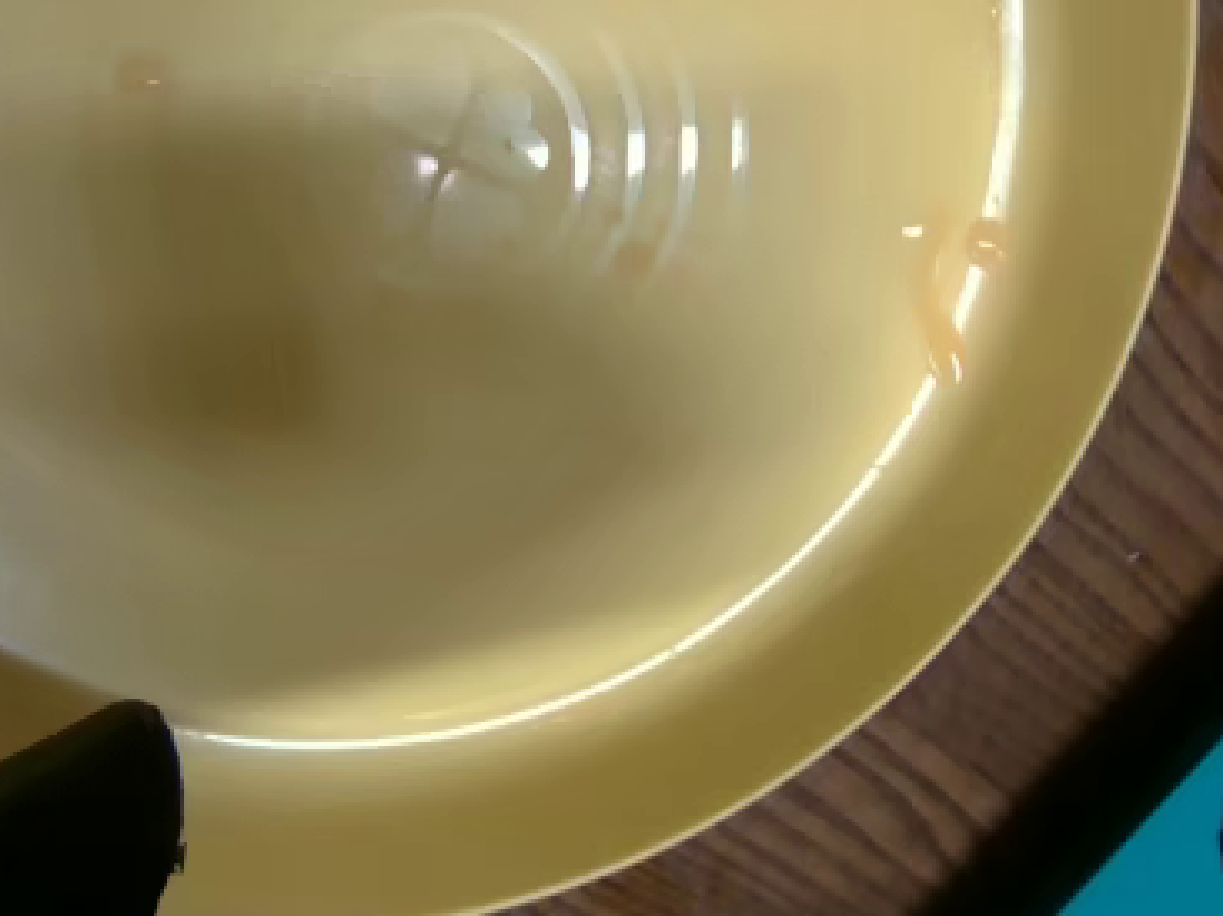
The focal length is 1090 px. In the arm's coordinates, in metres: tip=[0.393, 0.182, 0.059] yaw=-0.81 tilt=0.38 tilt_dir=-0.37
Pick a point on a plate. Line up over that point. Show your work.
Plate: at (399, 208)
Spot straight below the gripper: (544, 494)
Gap right in the image ≈ -0.017 m
Gap up in the image ≈ 0.041 m
Image right, in the arm's axes = (cos(yaw), sin(yaw)) = (cos(-0.81), sin(-0.81)) = (0.689, -0.724)
Image up, in the arm's axes = (-sin(yaw), cos(yaw)) = (0.724, 0.689)
Move = gap right * image right + gap up * image up = -0.017 * (0.689, -0.724) + 0.041 * (0.724, 0.689) = (0.018, 0.041) m
Goal = tip + move = (0.393, 0.182) + (0.018, 0.041) = (0.411, 0.223) m
Length of the move = sqrt(0.018^2 + 0.041^2) = 0.045 m
Lined up before moving (within 0.02 m)? 0.045 >= 0.02, so no
